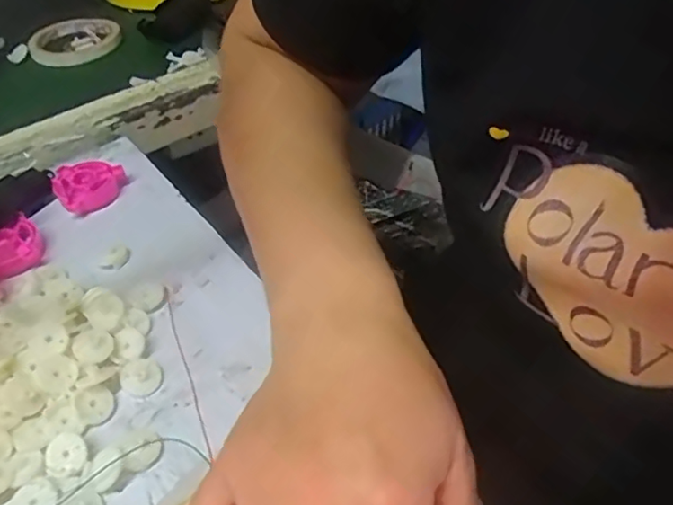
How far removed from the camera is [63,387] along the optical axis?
339 mm

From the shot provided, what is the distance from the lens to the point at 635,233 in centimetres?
21.4

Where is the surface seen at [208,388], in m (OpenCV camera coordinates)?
(-0.075, 0.079, 0.350)

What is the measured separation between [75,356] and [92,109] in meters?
0.281

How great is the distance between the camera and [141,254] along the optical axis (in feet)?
1.407

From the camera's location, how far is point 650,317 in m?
0.219

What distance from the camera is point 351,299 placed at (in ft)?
0.830

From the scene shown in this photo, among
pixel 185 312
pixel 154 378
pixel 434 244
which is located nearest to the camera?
pixel 154 378

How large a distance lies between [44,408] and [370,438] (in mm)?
216

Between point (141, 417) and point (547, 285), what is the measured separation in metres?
0.227

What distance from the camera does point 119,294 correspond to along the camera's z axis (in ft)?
1.279

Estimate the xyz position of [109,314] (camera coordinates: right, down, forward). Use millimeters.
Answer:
(-143, 39, 374)

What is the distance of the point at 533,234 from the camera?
24.7 centimetres

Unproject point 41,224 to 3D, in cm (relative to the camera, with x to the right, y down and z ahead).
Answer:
(-22.5, -2.2, 45.3)

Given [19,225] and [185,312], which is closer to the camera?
[185,312]

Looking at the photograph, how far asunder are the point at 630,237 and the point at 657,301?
0.91 inches

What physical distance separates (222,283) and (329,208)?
0.435 feet

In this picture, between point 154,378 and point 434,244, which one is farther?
point 434,244

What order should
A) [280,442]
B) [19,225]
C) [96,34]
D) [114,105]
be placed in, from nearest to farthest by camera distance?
[280,442] → [19,225] → [114,105] → [96,34]

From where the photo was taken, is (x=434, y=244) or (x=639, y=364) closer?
(x=639, y=364)

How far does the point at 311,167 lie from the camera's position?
0.332 meters

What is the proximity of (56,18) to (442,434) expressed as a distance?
68.9 centimetres

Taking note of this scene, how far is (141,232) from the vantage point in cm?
44.7
